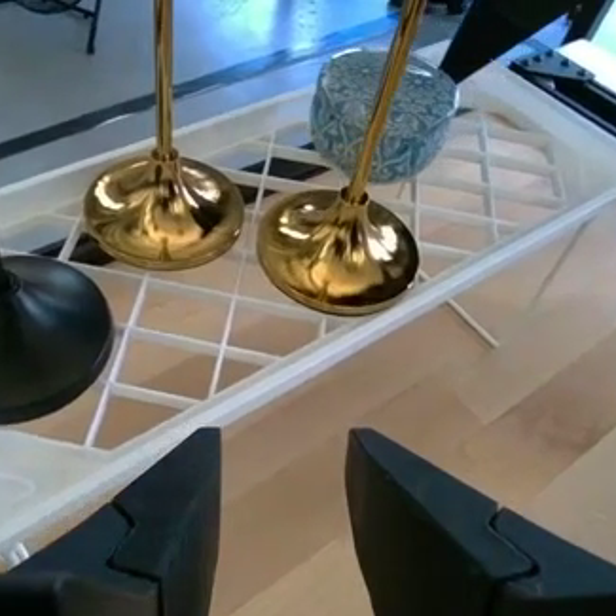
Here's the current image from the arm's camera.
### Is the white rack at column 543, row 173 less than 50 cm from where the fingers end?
yes

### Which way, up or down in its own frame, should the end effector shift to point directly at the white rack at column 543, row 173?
up

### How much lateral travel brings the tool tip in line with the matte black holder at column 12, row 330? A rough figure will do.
8 cm to the left

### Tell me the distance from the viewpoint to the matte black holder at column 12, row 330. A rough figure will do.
20 cm

